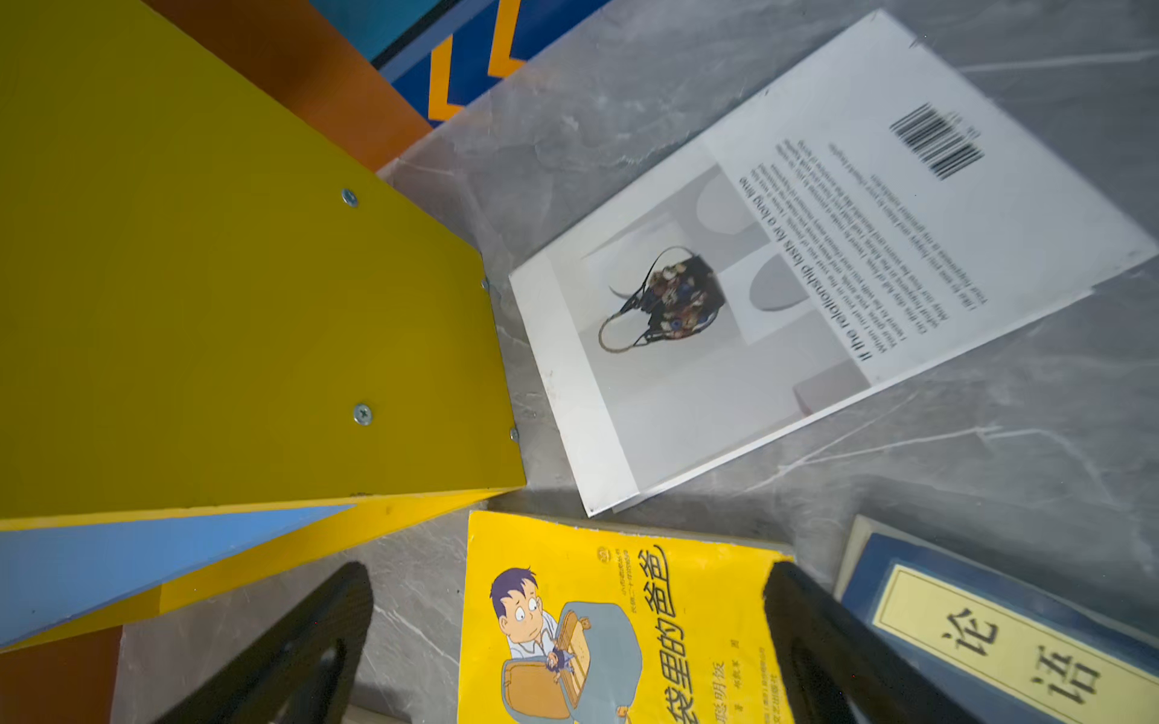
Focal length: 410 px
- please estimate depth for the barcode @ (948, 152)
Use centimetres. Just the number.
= 19.3
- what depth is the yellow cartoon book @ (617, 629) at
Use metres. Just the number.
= 0.236
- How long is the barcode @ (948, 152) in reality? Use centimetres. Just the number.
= 3.6
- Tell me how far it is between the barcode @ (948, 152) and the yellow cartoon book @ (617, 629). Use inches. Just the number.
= 11.3
